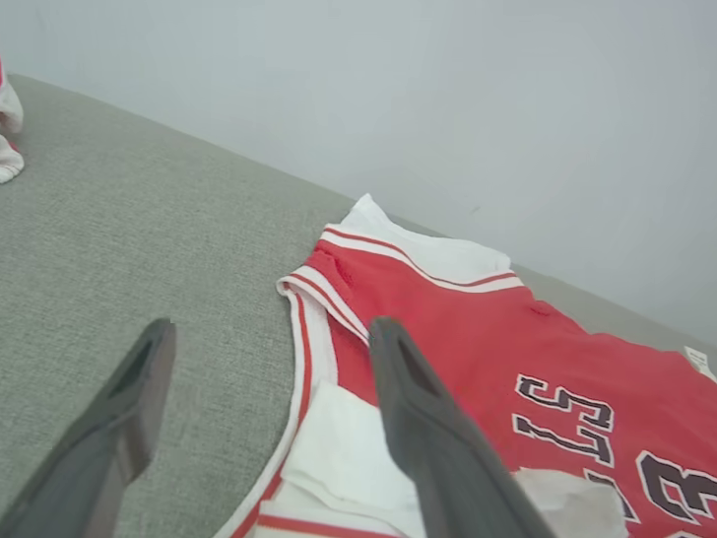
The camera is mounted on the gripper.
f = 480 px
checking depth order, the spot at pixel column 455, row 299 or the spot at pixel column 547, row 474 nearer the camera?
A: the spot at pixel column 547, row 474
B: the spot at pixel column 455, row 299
A
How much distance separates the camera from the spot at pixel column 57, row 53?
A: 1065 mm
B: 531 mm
B
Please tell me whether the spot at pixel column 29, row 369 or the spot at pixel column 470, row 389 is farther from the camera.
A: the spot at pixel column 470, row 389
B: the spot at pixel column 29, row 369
A
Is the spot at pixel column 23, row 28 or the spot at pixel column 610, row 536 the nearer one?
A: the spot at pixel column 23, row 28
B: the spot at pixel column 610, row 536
B
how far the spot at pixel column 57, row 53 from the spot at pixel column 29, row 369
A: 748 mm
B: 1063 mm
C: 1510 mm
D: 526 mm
D
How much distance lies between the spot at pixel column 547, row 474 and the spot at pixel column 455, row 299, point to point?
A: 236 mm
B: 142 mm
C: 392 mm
B
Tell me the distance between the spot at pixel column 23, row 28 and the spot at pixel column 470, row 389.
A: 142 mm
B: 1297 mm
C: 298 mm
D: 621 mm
D
